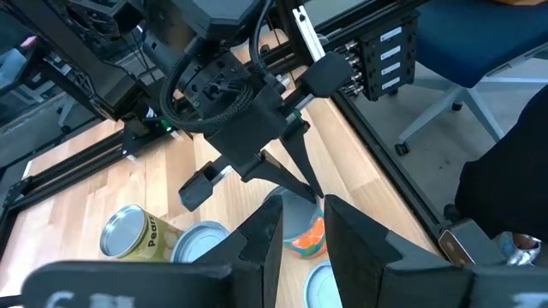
1. how far is the can at pixel 139,238 off the gripper centerline, left or right? A rough figure will do.
left by 18 cm
2. What is the up/down distance the TCP must travel in the tool frame to align with the can at pixel 139,238? A rough figure will do.
down by 15 cm
3. How far ahead of your fingertips is the can at pixel 139,238, counting only the way the gripper faces? A rough figure will do.
18 cm
